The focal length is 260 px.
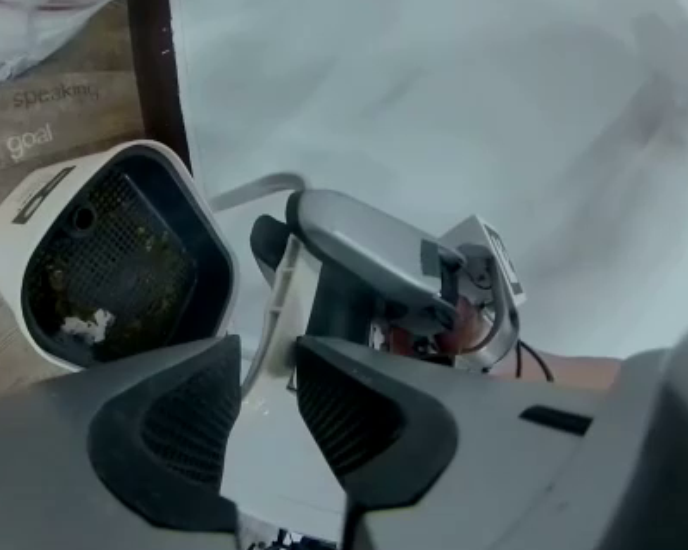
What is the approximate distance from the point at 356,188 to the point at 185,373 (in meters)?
0.298

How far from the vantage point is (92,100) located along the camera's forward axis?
6.96 inches

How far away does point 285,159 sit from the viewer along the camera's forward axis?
1.001 ft

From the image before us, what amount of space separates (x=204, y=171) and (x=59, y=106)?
0.715 feet

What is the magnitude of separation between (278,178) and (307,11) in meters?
0.212

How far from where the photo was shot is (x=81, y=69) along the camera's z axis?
0.144 m

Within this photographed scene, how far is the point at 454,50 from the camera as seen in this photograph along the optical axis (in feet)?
0.742

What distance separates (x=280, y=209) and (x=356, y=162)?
4.77 inches

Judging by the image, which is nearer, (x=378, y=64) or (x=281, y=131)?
(x=378, y=64)

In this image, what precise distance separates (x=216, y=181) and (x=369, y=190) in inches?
8.53

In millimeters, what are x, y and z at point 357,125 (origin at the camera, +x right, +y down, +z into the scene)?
(24, -173, 279)

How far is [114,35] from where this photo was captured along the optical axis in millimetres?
160

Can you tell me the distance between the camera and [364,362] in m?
0.084

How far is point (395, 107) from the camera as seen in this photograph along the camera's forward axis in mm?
266

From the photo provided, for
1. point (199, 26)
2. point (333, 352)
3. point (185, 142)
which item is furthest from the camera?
point (185, 142)

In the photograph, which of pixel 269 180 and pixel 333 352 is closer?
pixel 333 352

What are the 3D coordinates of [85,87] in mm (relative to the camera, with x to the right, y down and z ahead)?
(-308, -224, 159)

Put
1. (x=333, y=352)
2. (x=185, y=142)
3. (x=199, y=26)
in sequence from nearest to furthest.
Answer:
(x=333, y=352) → (x=199, y=26) → (x=185, y=142)

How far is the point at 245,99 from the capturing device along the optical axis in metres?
0.259

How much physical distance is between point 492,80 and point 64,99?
51.1 cm

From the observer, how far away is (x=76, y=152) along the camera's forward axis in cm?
18.6

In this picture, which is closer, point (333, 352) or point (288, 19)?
point (333, 352)

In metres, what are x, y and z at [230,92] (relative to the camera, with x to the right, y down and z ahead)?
(-0.133, -0.230, 0.253)
